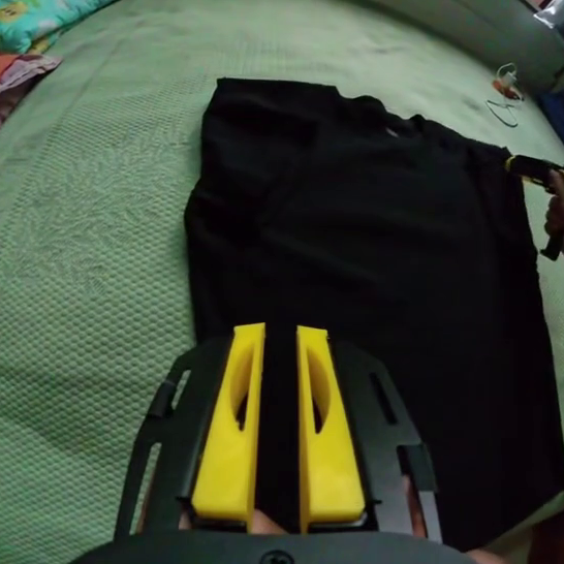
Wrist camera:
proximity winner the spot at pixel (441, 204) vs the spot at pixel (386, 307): the spot at pixel (386, 307)
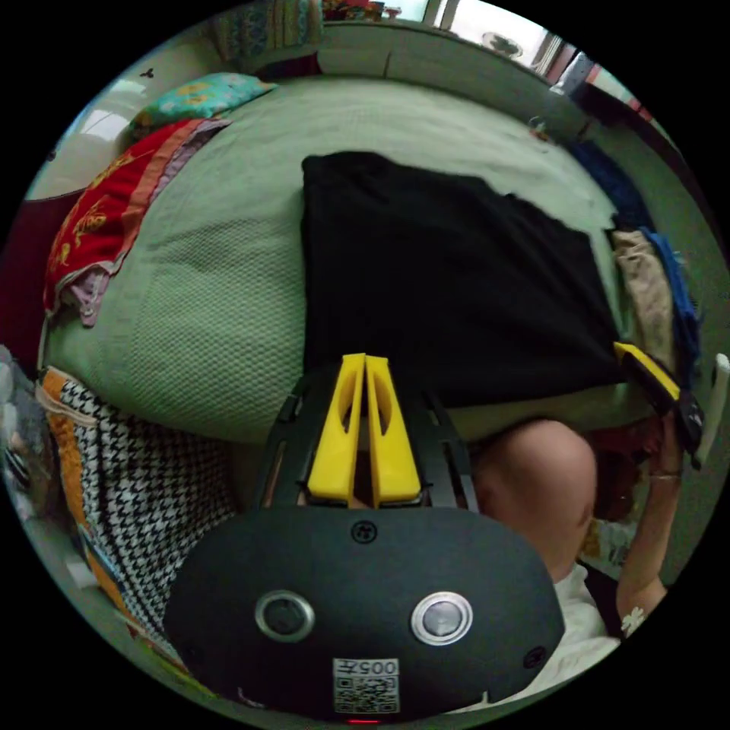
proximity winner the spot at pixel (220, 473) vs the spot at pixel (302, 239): the spot at pixel (302, 239)
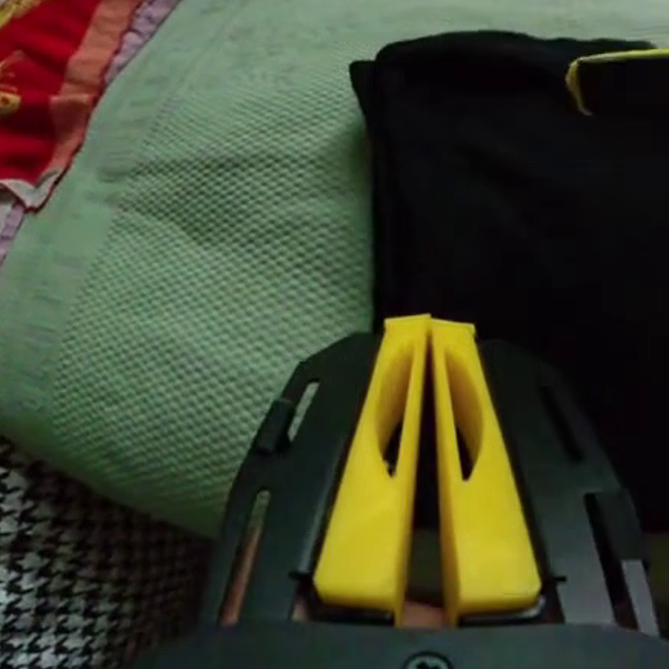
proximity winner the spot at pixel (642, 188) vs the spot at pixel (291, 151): the spot at pixel (642, 188)
